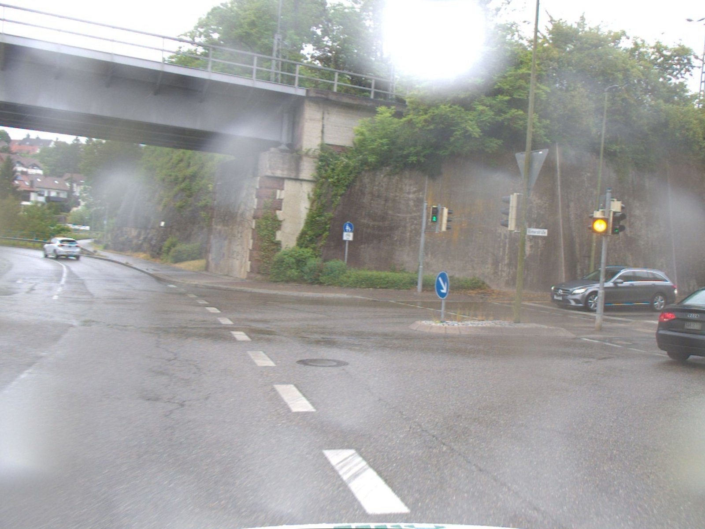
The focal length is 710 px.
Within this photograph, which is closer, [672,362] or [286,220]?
[672,362]

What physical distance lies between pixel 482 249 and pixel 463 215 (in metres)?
1.56

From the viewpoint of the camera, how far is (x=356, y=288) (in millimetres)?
27762

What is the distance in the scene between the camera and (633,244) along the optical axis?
2997 cm

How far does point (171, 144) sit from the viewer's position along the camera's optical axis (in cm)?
3591

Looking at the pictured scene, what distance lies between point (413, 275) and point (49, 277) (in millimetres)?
17796

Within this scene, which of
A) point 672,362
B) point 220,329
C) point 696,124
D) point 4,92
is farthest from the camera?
point 696,124

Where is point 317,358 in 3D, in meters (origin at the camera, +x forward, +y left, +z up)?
(11.13, 0.55, -1.40)

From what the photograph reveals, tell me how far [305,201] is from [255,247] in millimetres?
2955

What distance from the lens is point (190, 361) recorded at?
1050 centimetres

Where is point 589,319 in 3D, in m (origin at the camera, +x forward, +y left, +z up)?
(20.65, -6.87, -1.53)

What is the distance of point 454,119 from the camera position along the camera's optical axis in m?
28.7

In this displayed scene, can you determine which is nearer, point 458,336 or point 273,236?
point 458,336

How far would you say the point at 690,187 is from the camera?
3179 centimetres

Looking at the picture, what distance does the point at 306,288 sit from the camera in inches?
1100

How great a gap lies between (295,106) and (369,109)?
11.0ft

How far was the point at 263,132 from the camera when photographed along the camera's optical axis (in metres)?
31.9

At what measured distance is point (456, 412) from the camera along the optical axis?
7.52 meters

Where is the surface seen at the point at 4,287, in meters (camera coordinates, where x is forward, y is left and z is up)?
(26.19, 12.82, -0.81)

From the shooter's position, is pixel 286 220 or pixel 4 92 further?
pixel 286 220

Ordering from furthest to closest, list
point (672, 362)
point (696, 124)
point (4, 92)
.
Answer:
1. point (696, 124)
2. point (4, 92)
3. point (672, 362)

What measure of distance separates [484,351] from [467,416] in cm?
555

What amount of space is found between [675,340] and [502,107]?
56.8ft
